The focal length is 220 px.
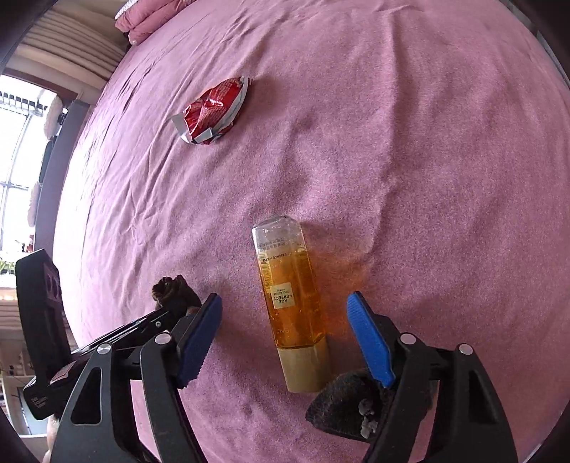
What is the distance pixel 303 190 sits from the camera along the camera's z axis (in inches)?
6.45

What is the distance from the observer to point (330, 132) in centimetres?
15.8

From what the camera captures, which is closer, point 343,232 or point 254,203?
point 343,232

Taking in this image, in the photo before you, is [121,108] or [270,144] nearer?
[270,144]

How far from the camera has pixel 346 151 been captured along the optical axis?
0.150 m

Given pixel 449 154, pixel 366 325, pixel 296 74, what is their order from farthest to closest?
pixel 296 74 > pixel 449 154 > pixel 366 325

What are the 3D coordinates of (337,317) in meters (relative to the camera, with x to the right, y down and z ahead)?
(0.037, 0.054, 0.142)

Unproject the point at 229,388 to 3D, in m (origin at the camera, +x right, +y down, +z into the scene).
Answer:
(-0.052, 0.142, 0.169)

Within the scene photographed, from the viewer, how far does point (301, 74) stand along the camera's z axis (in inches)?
6.84

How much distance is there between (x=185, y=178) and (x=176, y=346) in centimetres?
20.1

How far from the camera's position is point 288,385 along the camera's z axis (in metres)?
0.127

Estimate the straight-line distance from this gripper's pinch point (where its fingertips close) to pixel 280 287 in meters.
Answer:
0.009

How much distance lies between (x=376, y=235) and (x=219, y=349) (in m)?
0.167

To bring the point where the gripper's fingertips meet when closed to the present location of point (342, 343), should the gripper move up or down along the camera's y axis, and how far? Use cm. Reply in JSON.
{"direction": "down", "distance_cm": 3.7}

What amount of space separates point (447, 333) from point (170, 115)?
1.358 ft

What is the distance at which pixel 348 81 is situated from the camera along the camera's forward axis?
0.153 meters

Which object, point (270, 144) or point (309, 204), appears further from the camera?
point (270, 144)

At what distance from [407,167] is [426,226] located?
44 mm

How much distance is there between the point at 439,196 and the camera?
11.9 centimetres

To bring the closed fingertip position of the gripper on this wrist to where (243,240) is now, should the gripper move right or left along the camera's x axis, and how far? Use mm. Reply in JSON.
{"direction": "left", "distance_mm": 35}

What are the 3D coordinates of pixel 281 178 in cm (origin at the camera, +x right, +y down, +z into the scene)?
(-0.2, -4.9, 17.2)

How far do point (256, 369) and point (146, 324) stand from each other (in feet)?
0.324

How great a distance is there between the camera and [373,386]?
0.090 meters

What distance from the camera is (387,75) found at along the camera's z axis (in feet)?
0.446

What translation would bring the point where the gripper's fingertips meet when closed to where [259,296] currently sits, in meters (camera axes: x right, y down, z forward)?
(-0.021, 0.009, 0.041)

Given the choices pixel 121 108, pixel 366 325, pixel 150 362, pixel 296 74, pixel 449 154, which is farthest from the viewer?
pixel 121 108

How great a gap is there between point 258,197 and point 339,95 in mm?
117
